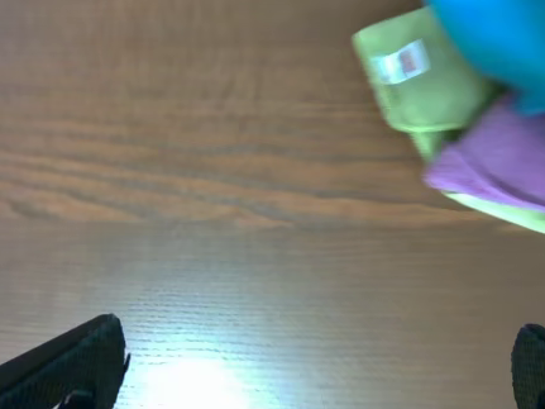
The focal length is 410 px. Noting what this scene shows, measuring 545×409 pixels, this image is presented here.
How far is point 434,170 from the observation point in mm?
246

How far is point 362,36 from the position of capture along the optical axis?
0.910ft

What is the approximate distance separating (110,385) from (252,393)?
0.699ft

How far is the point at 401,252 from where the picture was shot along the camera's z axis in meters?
0.28

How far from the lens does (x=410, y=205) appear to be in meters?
0.28

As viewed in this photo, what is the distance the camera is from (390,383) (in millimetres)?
272

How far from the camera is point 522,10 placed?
239mm

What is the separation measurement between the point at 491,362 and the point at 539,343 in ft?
0.72

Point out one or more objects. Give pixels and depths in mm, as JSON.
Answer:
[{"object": "white tag", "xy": [401, 63], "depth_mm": 263}]

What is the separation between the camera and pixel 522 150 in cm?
24.1

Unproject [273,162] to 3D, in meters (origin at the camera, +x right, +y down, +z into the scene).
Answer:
(0.002, -0.030, 0.293)

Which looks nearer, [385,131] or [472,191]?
[472,191]

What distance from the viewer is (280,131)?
29.4cm

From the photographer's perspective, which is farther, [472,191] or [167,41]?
[167,41]

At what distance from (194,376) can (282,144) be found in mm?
174

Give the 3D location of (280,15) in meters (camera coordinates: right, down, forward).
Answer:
(0.006, -0.137, 0.299)

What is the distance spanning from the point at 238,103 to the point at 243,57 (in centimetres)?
3.4
